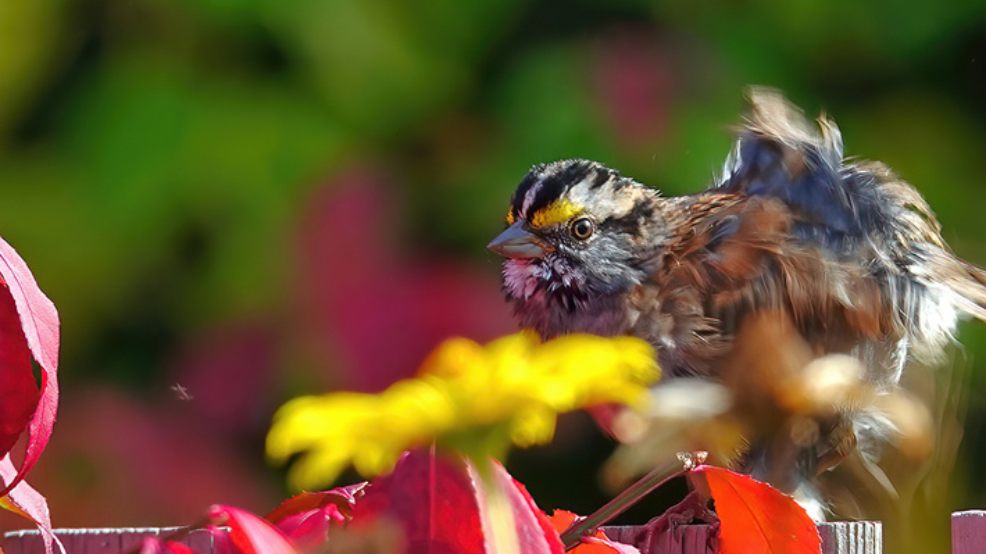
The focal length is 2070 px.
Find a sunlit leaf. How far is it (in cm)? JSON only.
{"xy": [32, 328], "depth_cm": 39.8}
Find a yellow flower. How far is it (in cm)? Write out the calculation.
Location: (463, 401)
Edges: (265, 449), (654, 354)
Span in pixels = sqrt((654 - 265)^2 + (449 - 354)^2) = 400 px
True span: about 5.9 cm
Depth = focal length * true span / span in pixels = 2070 * 5.9 / 400 = 30.5 cm
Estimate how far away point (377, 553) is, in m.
0.287
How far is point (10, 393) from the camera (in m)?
0.394
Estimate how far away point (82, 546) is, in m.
0.585
